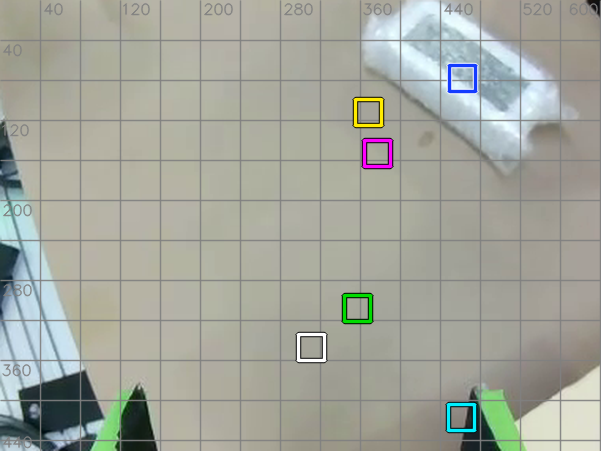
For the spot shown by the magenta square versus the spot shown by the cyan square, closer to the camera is the spot shown by the cyan square.
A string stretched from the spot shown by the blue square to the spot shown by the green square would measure 8.1 in.
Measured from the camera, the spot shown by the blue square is 17.6 in away.
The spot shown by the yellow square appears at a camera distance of 19.8 in.
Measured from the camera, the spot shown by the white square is 17.5 in away.
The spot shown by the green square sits 17.7 in from the camera.
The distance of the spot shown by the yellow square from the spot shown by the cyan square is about 10.7 in.
